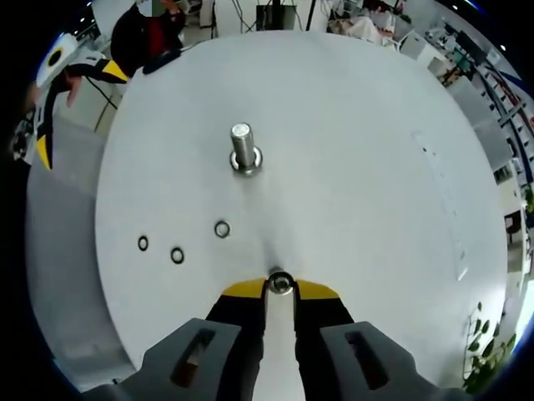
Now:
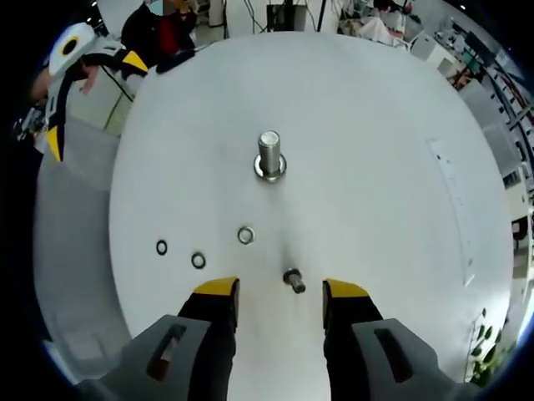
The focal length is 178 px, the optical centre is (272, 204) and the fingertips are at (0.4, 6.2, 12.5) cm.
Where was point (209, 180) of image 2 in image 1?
[187, 175]
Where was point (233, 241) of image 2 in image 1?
[210, 235]
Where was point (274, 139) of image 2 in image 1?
[245, 130]
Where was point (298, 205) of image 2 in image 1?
[275, 198]
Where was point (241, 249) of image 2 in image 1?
[218, 243]
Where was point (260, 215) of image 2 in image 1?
[237, 209]
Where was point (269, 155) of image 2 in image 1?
[243, 148]
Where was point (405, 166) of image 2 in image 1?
[389, 160]
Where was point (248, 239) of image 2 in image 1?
[224, 232]
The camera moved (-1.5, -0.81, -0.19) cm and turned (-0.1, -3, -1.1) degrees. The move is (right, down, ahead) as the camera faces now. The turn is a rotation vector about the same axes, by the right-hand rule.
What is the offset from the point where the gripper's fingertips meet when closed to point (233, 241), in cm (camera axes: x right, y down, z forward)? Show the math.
Match in image 1: (210, 235)
Lens distortion: too large to triangulate
Estimated depth ≈ 18.5 cm
Right of the camera ≈ -4.3 cm
Down from the camera ≈ 4.1 cm
From the fingertips = (right, down, depth) − fingertips = (-4.3, 4.1, 18.5) − (0.4, 6.2, 12.5) = (-4.7, -2.1, 6.0) cm
Would closing now pinch that exact spot? no
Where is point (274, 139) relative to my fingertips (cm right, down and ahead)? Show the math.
Match in image 1: (245, 130)
Lens distortion: too large to triangulate
Estimated depth ≈ 14.0 cm
Right of the camera ≈ 0.1 cm
Down from the camera ≈ -5.4 cm
From the fingertips = (right, down, depth) − fingertips = (0.1, -5.4, 14.0) − (0.4, 6.2, 12.5) = (-0.3, -11.6, 1.5) cm
Would closing now pinch that exact spot? no
